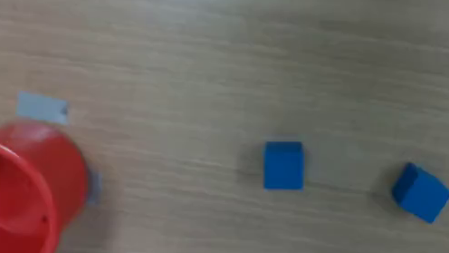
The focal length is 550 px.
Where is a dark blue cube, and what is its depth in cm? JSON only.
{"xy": [281, 156], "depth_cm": 35.3}
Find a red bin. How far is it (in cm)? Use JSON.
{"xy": [41, 171], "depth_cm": 30.8}
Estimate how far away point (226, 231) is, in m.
0.388
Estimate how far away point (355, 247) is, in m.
0.390
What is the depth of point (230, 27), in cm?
36.4
